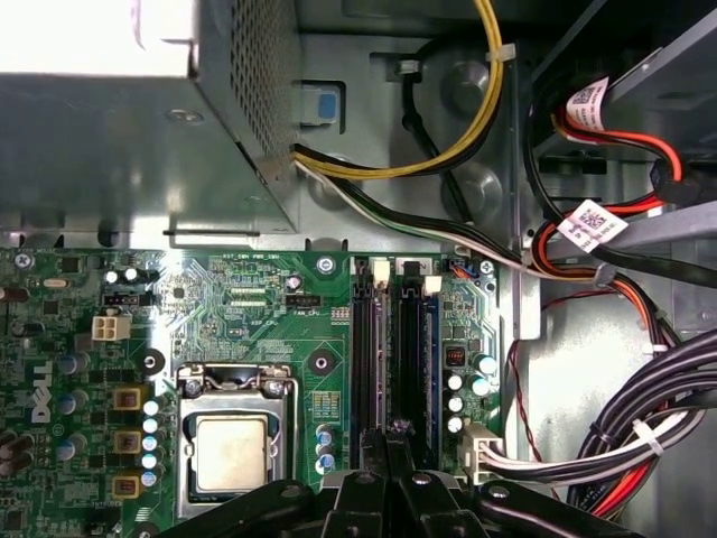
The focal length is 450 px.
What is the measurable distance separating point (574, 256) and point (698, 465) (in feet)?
0.482

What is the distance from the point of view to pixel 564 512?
8.9 cm

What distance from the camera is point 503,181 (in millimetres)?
215

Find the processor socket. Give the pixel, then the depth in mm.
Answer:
[230,454], 188 mm

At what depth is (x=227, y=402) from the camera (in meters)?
0.190

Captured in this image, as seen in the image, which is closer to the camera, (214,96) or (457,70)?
(214,96)

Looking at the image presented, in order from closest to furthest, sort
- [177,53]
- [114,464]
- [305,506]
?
[177,53] < [305,506] < [114,464]

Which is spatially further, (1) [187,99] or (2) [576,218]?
(2) [576,218]

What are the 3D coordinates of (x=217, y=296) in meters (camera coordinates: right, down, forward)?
(-0.062, 0.010, 0.197)

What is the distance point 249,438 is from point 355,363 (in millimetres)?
55

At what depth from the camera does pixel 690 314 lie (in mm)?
157

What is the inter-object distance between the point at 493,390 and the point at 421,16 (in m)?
0.172

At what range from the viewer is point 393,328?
0.194 meters

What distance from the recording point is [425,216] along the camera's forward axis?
20.3cm

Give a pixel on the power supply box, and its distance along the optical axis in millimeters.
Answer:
(113, 147), 87 millimeters

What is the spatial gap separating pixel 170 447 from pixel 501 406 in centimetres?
14.9

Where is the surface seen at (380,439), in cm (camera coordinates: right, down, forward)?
(0.7, 5.1, 13.6)

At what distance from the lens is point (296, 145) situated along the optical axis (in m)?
0.190

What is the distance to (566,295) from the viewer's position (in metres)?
0.218
